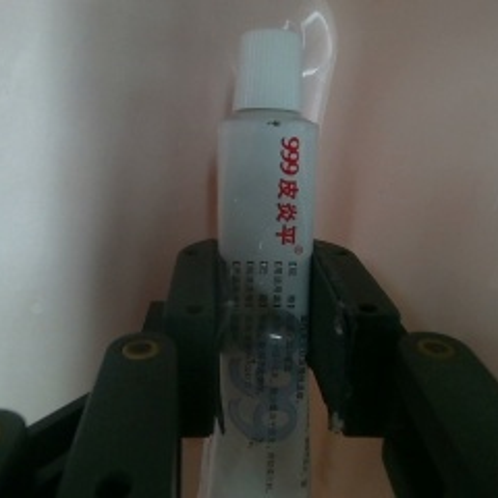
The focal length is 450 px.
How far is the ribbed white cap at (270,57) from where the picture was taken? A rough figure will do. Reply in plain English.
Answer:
Roughly 4 inches.
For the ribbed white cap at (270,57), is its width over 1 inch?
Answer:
No
